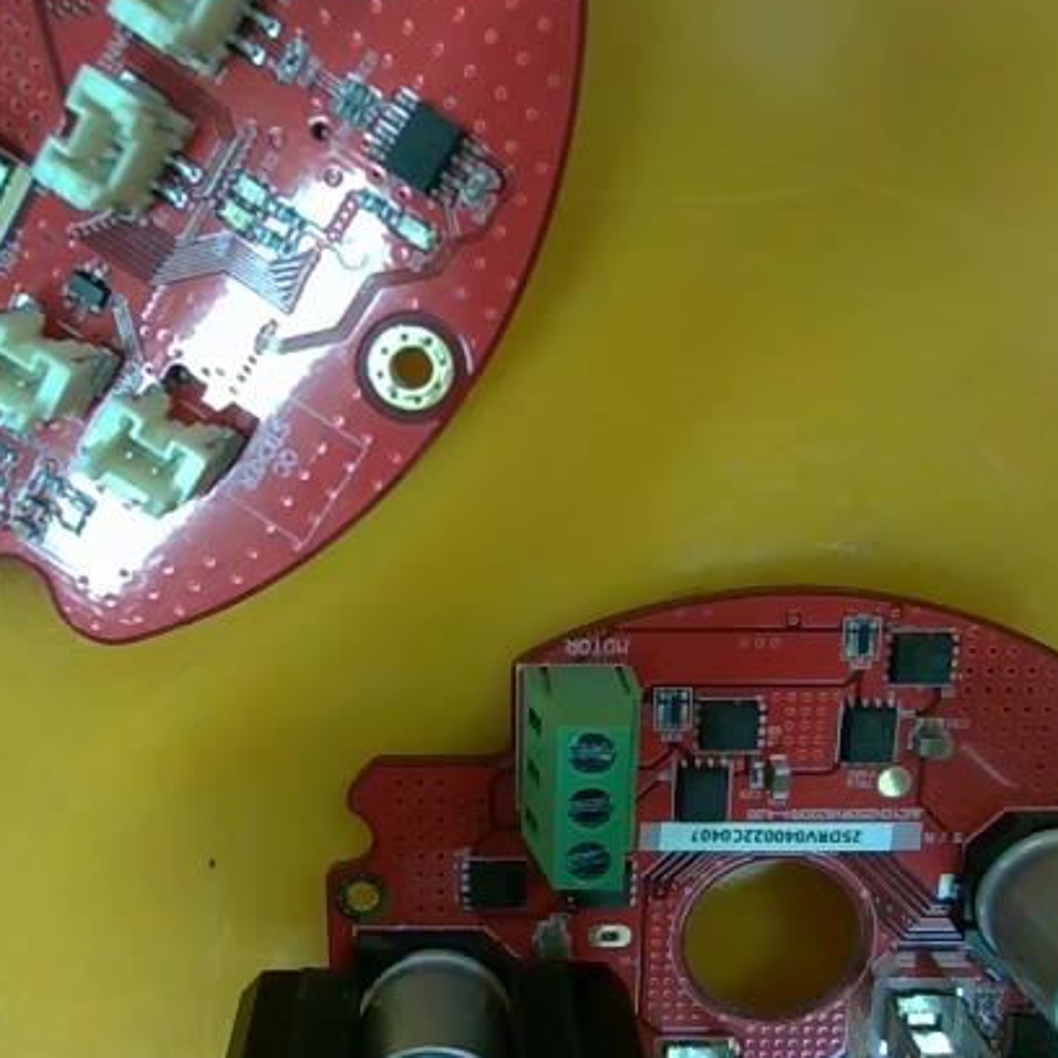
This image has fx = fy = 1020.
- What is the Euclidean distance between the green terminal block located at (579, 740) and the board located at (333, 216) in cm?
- 4.9 centimetres
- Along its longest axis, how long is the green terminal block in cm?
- 2.1 centimetres
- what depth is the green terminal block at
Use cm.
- 9.0 centimetres
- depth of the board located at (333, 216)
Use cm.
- 7.1 centimetres
